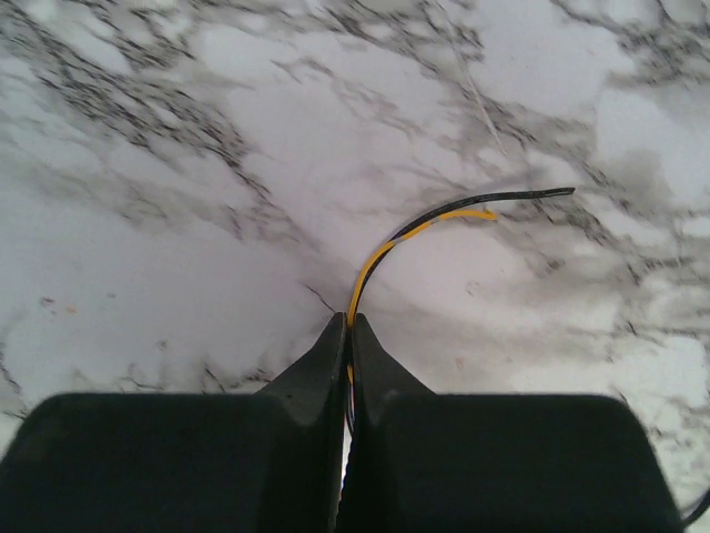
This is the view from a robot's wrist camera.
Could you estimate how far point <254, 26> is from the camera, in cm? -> Approximately 14.1 cm
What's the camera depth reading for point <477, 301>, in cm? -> Approximately 15.8 cm
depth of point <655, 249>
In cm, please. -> Approximately 16.5 cm
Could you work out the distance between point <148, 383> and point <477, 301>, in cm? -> Approximately 11.8 cm
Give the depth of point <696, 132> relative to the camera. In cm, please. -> Approximately 16.3 cm
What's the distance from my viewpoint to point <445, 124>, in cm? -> Approximately 15.1 cm
